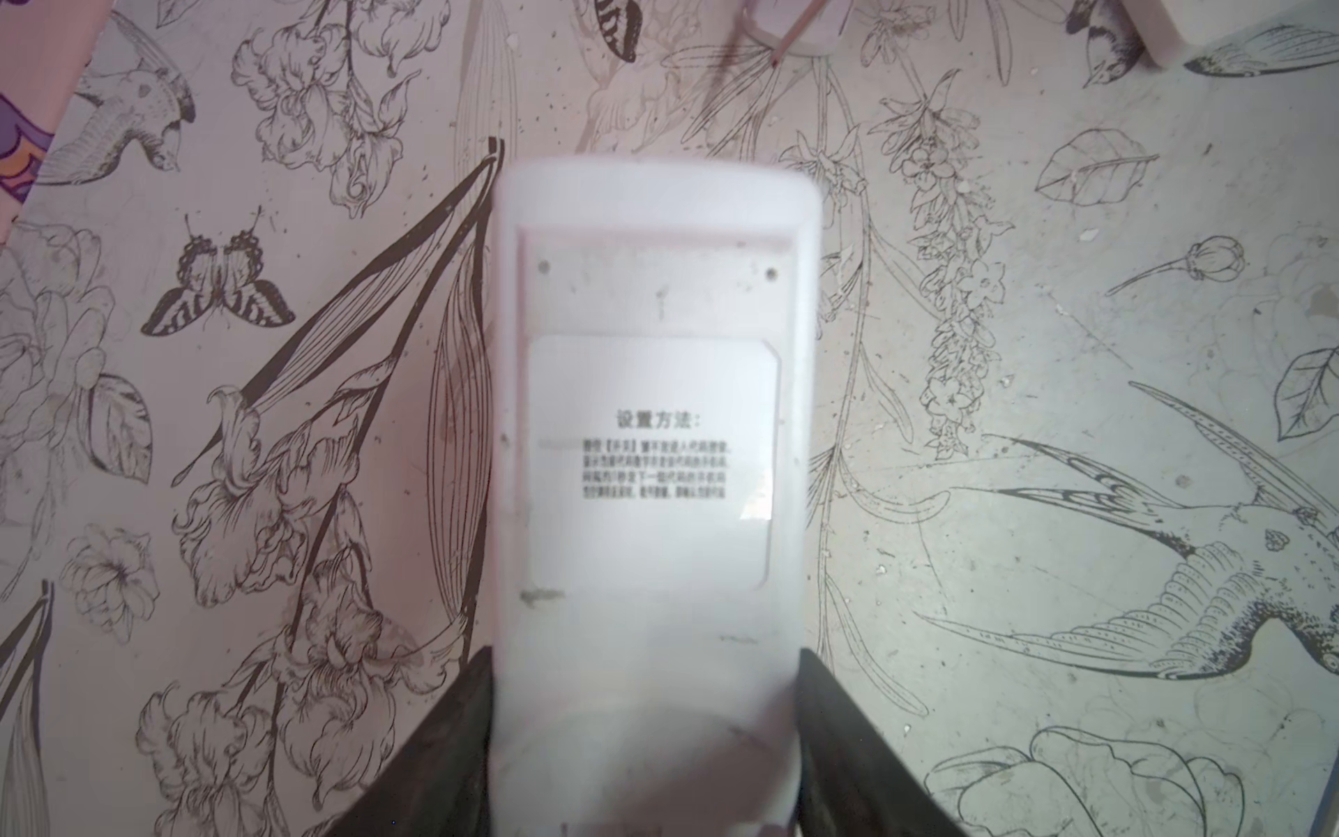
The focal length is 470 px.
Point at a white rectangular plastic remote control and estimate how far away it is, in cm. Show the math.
Location: (657, 263)
Opposite edges: (490, 495), (805, 499)
Span in pixels = sqrt((805 - 490)^2 + (499 - 495)^2) = 315 px
True span: about 5.3 cm
Depth = focal length * true span / span in pixels = 470 * 5.3 / 315 = 7.9 cm
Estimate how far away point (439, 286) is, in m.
0.248
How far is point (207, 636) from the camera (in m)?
0.249
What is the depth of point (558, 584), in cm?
7.9
